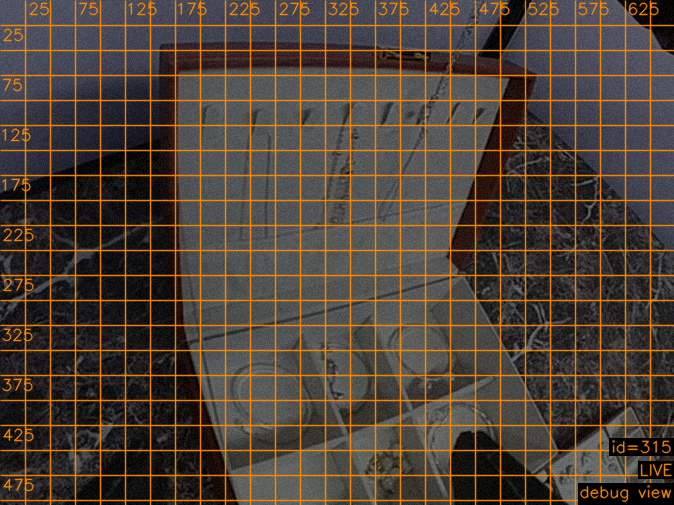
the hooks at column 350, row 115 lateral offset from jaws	right by 0.9in
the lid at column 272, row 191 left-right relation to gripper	left
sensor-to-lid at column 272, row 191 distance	9.8in
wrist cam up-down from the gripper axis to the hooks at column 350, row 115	up by 1.7in
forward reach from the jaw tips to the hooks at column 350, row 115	7.0in
